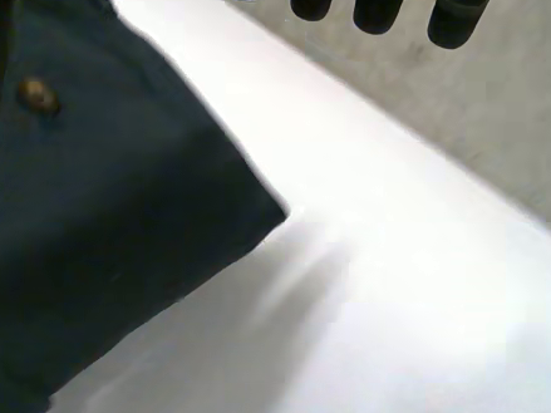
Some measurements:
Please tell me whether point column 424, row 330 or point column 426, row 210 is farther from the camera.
point column 426, row 210
